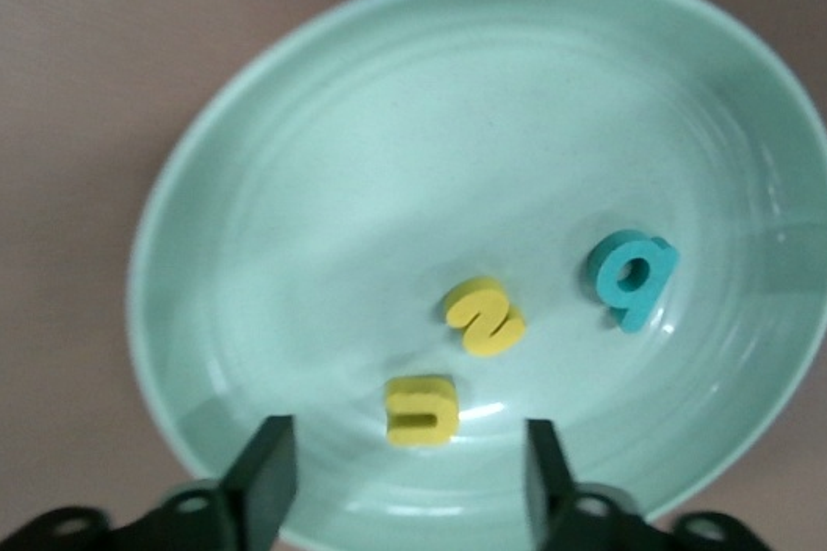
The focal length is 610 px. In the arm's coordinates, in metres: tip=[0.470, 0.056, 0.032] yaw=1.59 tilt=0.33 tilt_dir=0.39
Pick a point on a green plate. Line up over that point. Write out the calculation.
Green plate: pixel (418, 100)
Where the gripper would land: (404, 366)
Gap right in the picture ≈ 0.007 m
Gap up in the picture ≈ 0.087 m
Picture right, in the arm's axes = (cos(yaw), sin(yaw)) = (cos(1.59), sin(1.59)) = (-0.019, 1.000)
Picture up, in the arm's axes = (-sin(yaw), cos(yaw)) = (-1.000, -0.019)
Move = gap right × picture right + gap up × picture up = 0.007 × (-0.019, 1.000) + 0.087 × (-1.000, -0.019) = (-0.087, 0.005) m
Target = tip + move = (0.470, 0.056) + (-0.087, 0.005) = (0.383, 0.061) m
Length of the move = √((-0.087)² + 0.005²) = 0.087 m
Lined up before the move (within 0.02 m)? 0.087 ≥ 0.02, so no
